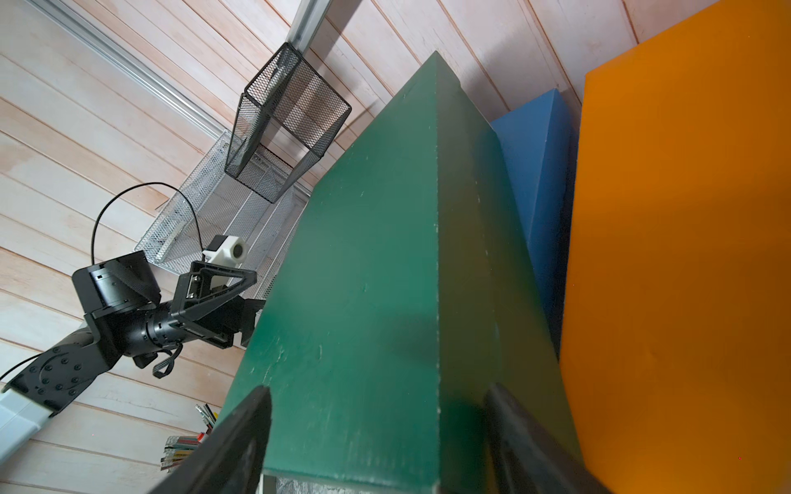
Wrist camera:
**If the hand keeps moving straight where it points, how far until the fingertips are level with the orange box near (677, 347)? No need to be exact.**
4 cm

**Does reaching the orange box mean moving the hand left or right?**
right

